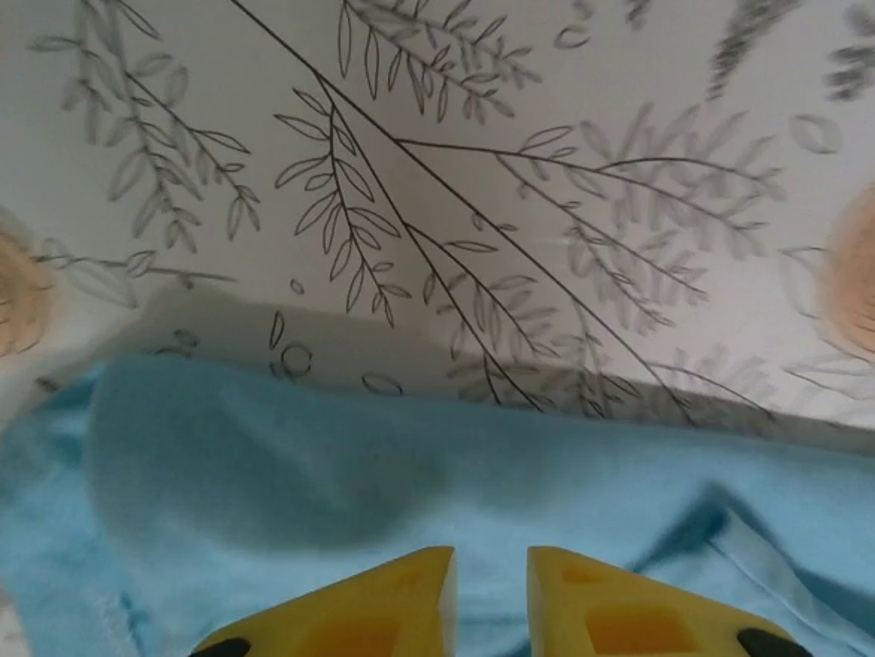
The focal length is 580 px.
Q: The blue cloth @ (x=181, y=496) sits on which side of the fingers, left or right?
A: That's left.
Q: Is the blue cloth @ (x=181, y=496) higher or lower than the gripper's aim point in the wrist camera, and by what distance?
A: Estimate: 0.6 centimeters up.
